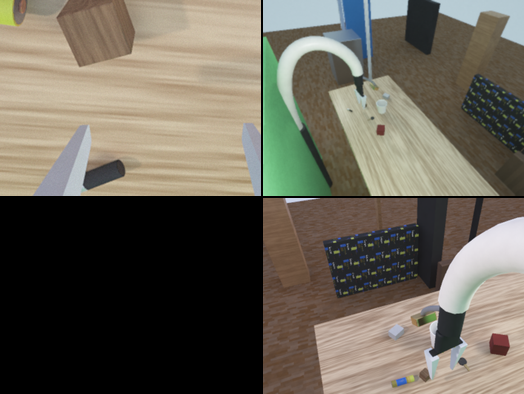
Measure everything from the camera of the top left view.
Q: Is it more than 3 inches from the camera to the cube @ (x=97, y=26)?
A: Yep.
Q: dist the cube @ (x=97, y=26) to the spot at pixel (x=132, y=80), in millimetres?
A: 49 millimetres.
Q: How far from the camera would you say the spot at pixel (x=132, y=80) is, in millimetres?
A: 186 millimetres.
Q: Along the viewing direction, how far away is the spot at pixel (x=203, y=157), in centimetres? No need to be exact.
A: 21 centimetres.
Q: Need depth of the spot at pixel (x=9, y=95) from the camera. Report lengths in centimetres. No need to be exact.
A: 20 centimetres.
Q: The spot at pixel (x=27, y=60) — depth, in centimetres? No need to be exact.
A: 18 centimetres.
